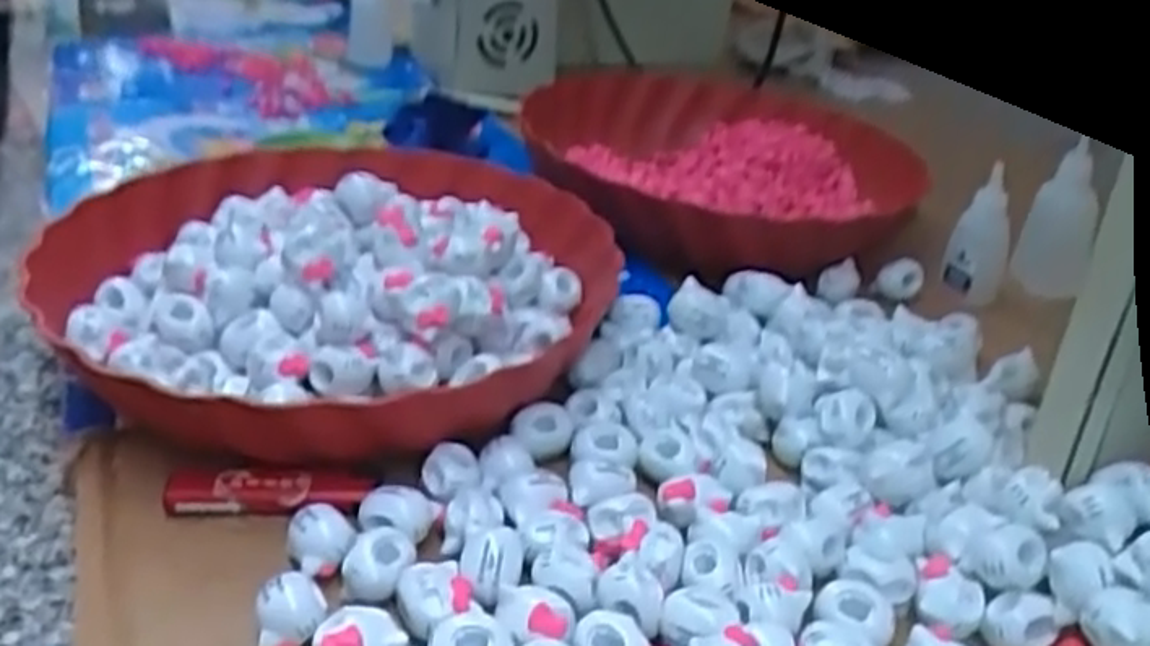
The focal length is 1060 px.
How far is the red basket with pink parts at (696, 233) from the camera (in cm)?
66.0
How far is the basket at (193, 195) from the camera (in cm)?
46.1
